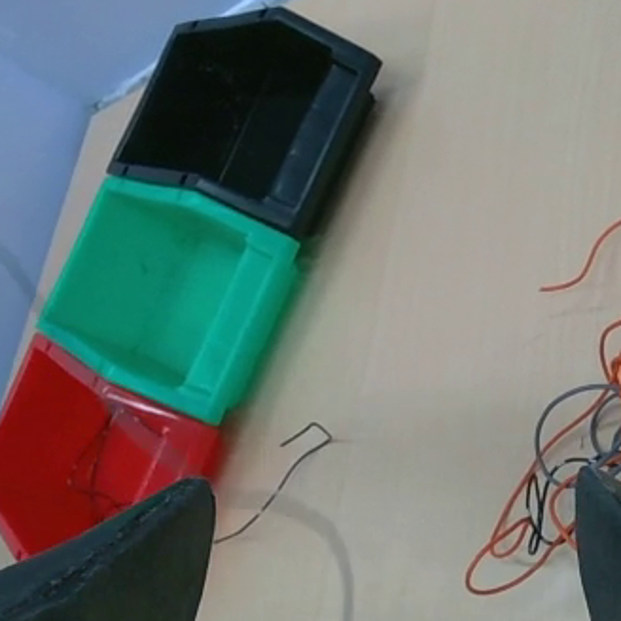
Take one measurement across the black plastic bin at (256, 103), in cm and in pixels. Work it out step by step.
True span ≈ 11.7 cm
Edges: (213, 198), (294, 14)
Apparent span = √((294 − 213)² + (198 − 14)²) = 201 px
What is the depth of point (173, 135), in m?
0.539
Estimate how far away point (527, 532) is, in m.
0.315
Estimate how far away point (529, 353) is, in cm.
34.2
